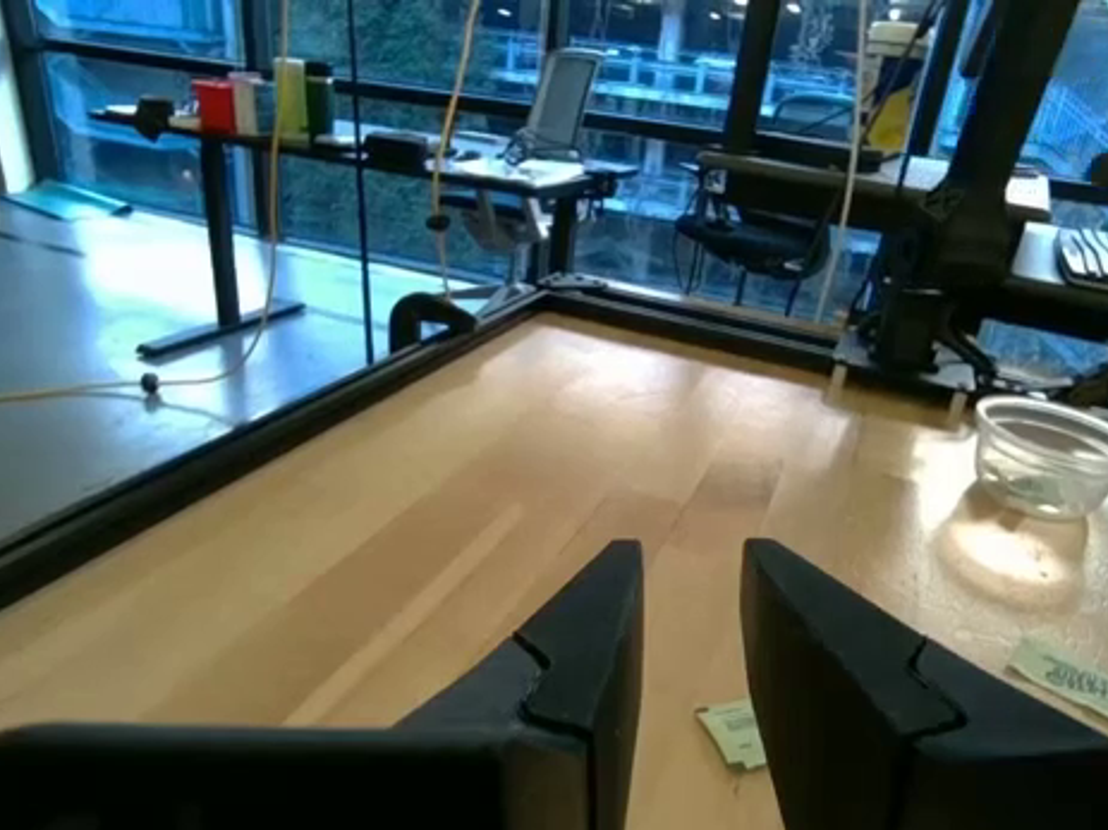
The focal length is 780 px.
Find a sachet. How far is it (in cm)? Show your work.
Position in the image: (731, 733)
Edge pixels: (723, 705), (741, 772)
Size in pixels = √((741 − 723)² + (772 − 705)²) = 69 px
Real size ≈ 2.9 cm
Distance from the camera = focal length × real size ÷ size in pixels = 780 × 2.9 ÷ 69 = 32.8 cm
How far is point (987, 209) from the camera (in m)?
0.634
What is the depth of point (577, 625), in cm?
7.6
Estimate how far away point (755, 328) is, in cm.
78.7
